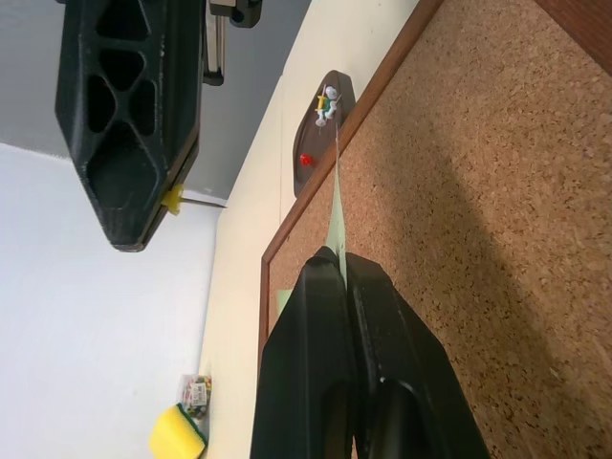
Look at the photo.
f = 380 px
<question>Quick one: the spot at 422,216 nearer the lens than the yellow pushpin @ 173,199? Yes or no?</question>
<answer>no</answer>
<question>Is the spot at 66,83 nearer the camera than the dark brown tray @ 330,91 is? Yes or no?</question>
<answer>yes</answer>
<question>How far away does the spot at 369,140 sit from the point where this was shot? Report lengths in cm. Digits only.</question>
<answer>21.0</answer>
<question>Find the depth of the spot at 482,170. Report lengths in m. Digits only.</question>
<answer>0.127</answer>
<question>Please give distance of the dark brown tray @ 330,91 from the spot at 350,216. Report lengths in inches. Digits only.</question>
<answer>4.9</answer>
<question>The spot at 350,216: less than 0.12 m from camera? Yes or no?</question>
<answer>no</answer>
